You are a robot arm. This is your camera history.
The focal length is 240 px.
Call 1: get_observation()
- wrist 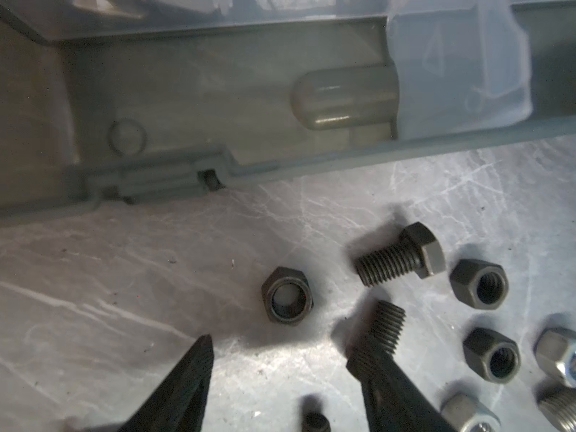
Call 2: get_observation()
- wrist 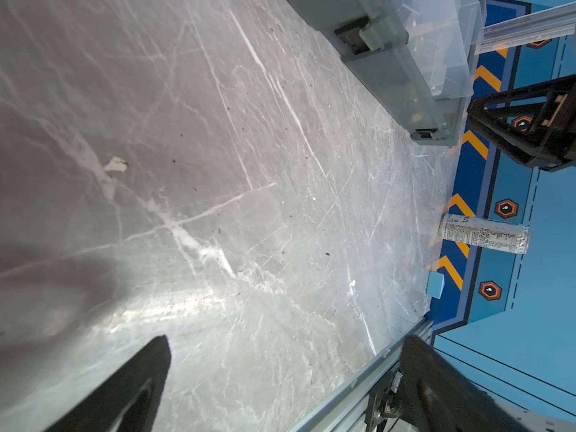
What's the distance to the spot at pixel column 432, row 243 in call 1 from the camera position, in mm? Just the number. 100
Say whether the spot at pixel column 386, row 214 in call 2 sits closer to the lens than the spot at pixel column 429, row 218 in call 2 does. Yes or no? Yes.
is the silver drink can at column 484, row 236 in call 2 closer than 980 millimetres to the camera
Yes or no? Yes.
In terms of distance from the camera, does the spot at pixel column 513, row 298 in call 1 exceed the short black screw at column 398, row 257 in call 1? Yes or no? Yes.
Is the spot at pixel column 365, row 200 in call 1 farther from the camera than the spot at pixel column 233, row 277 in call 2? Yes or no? No.
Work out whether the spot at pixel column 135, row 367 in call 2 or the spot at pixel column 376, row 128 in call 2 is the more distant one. spot at pixel column 376, row 128 in call 2
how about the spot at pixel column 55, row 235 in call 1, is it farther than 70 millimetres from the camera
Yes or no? Yes.
